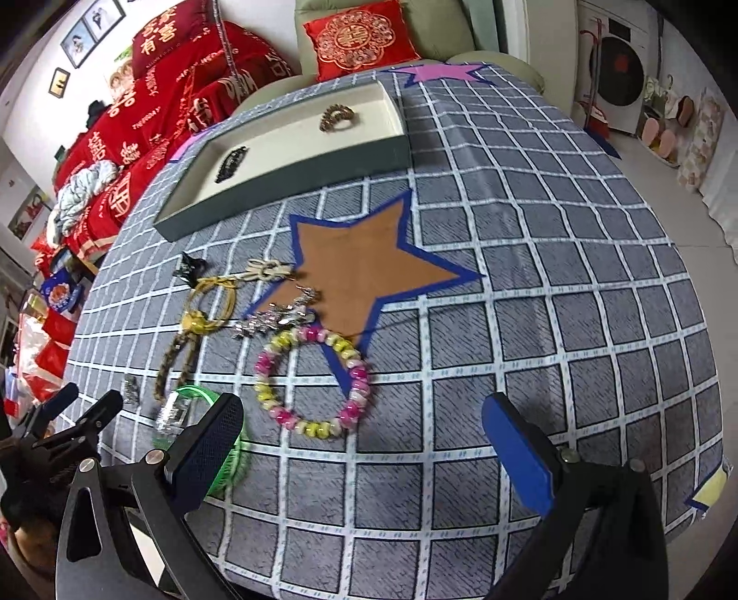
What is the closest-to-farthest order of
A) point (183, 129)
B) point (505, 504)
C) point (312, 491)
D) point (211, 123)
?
1. point (505, 504)
2. point (312, 491)
3. point (211, 123)
4. point (183, 129)

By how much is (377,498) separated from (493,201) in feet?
0.686

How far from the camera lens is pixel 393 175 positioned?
0.225 m

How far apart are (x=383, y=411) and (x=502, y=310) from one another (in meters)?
0.087

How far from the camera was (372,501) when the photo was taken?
0.394 ft

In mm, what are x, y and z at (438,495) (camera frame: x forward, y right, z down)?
(114, 38, 87)

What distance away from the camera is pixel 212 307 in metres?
0.205

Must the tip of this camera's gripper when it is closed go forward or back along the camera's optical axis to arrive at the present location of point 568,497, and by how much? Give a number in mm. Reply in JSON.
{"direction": "back", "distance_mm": 83}

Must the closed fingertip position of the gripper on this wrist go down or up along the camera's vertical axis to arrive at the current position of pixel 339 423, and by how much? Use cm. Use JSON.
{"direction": "down", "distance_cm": 1.9}

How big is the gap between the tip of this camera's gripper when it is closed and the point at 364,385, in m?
0.017

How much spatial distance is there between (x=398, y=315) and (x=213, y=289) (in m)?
0.156

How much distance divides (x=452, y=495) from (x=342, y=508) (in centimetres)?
5.6

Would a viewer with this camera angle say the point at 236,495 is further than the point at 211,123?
No

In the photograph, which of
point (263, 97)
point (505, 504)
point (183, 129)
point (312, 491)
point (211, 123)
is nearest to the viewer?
point (505, 504)

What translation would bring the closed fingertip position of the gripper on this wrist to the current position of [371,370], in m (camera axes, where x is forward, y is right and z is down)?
(0.024, 0.004, -0.007)

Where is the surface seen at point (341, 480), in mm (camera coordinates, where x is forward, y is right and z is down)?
(128, -10, 85)

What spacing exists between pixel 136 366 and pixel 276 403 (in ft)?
0.565

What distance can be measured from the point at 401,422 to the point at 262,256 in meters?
0.162

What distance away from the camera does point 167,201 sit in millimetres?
273

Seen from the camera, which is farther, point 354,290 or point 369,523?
point 354,290

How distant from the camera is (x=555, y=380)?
122mm

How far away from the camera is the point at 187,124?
2.848 feet

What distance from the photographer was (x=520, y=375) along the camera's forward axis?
0.425ft

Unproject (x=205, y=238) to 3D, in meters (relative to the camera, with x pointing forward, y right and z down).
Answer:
(0.255, -0.161, -0.079)

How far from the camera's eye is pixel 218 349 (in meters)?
0.185

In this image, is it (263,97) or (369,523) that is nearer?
(369,523)

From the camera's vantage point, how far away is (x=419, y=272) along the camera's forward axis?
0.173 m
